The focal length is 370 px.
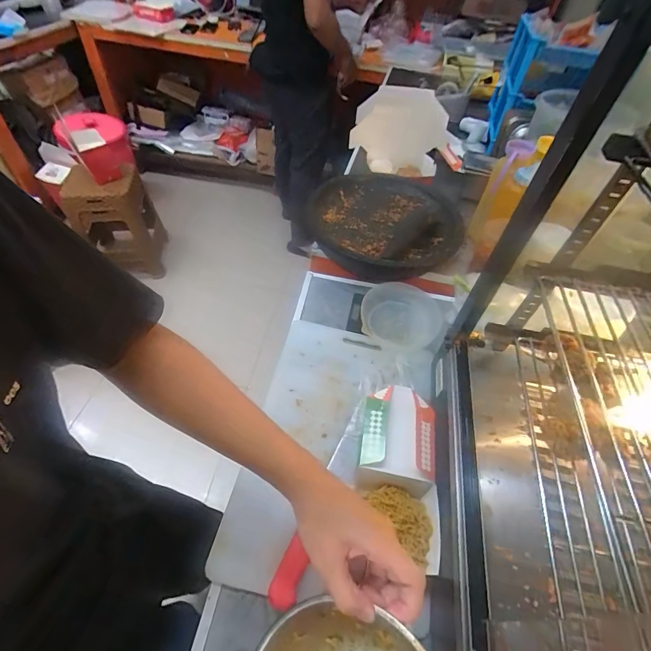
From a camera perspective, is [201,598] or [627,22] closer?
[627,22]

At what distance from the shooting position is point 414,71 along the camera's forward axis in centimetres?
155.3

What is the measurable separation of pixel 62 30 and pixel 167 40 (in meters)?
0.493

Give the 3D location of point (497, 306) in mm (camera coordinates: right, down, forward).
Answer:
(291, -31, 630)

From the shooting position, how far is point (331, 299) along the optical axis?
80.3cm

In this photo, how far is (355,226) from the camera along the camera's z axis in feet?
2.928

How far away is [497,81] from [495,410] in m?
1.469

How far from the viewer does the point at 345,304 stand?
2.584ft

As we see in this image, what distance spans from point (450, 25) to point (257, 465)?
2.044 m

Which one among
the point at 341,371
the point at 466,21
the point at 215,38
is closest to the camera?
the point at 341,371

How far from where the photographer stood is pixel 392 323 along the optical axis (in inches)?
30.11

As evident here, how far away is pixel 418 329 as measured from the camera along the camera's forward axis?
74.2cm

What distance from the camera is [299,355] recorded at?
690mm

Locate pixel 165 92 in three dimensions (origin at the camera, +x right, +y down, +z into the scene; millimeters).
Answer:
(-926, -1346, 2148)

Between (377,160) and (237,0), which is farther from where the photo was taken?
(237,0)

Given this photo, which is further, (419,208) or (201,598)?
(201,598)

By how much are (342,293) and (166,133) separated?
1.994 metres

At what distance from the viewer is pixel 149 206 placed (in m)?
1.837

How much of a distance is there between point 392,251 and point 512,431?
1.571 feet

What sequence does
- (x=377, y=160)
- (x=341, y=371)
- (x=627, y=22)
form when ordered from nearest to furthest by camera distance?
(x=627, y=22) < (x=341, y=371) < (x=377, y=160)

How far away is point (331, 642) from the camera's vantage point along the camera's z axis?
0.367 metres

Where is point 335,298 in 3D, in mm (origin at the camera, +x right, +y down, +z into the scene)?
(22, -58, 805)

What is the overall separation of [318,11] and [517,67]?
68.6 cm
